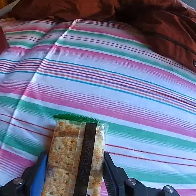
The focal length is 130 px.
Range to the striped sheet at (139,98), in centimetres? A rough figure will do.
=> It's roughly 16 cm from the lens.
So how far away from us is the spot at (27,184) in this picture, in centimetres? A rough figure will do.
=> Roughly 6 cm from the viewpoint.
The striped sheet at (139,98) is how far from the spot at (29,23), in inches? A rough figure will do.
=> About 12 in, straight-line.
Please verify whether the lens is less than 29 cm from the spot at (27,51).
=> Yes
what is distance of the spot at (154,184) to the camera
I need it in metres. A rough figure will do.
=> About 0.11 m.
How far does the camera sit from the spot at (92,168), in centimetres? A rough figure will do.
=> It's roughly 9 cm from the lens.
